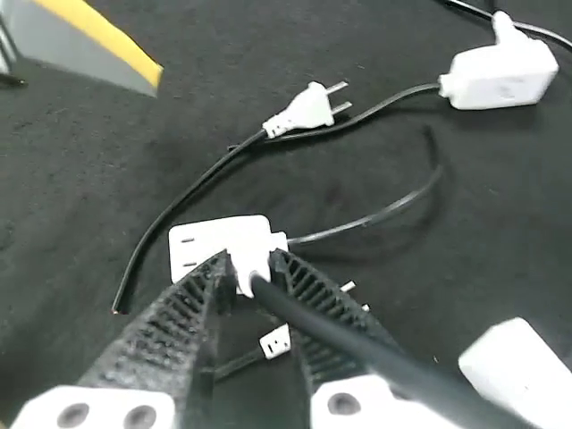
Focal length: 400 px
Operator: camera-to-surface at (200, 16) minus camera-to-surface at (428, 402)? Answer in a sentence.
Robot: The additional distance from the camera to the surface at (200, 16), beyond the surface at (428, 402), is 0.209 m.
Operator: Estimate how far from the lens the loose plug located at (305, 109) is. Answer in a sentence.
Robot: The z-distance from the camera to the loose plug located at (305, 109) is 0.228 m.
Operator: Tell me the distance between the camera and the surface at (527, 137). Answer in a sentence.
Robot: The camera is separated from the surface at (527, 137) by 0.230 m.
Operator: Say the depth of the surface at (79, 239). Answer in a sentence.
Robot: The distance from the camera to the surface at (79, 239) is 0.220 m.
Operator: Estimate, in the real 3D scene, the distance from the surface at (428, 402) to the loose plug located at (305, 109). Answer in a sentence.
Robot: The segment joining the surface at (428, 402) and the loose plug located at (305, 109) has a length of 0.179 m.
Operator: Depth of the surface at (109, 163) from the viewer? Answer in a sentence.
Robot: Measured from the camera, the surface at (109, 163) is 0.239 m away.
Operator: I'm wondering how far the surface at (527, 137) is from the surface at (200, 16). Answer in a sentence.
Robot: The surface at (527, 137) lies at a distance from the surface at (200, 16) of about 0.223 m.
